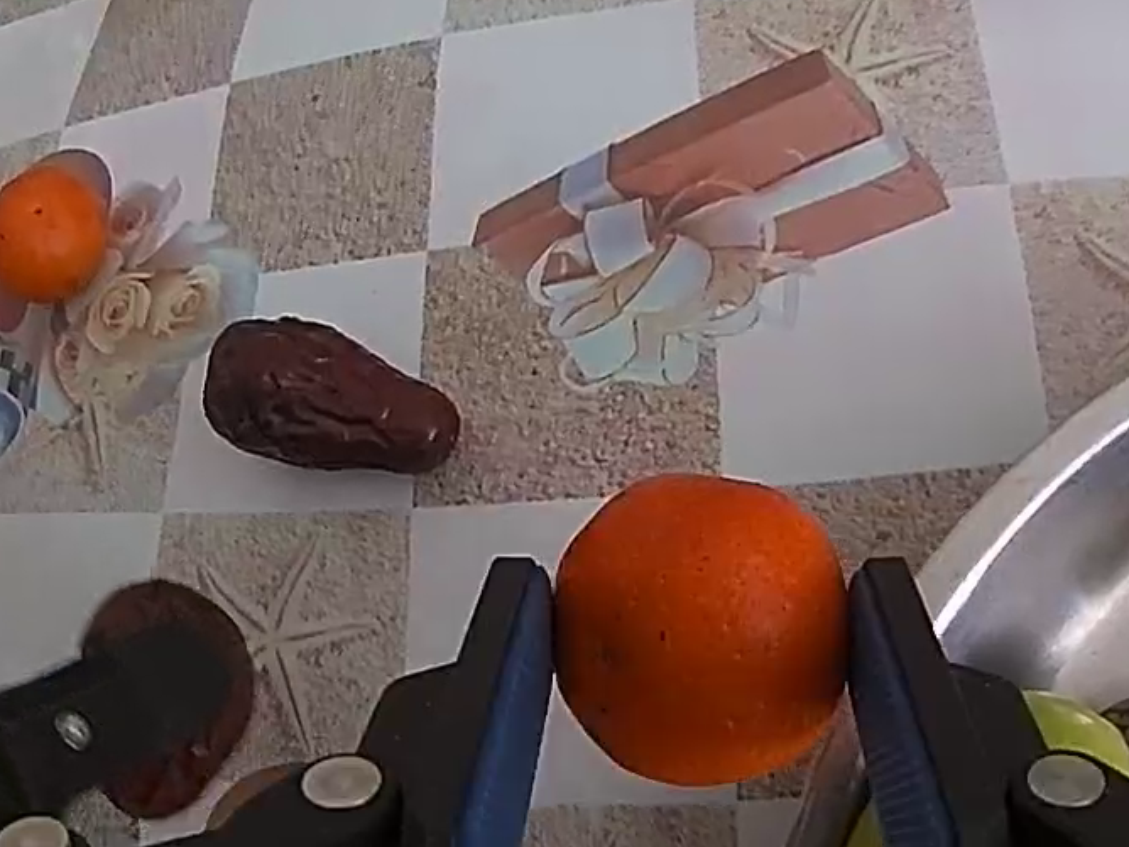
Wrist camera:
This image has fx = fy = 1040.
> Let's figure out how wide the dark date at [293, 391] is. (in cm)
2.8
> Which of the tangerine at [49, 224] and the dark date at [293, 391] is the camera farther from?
tangerine
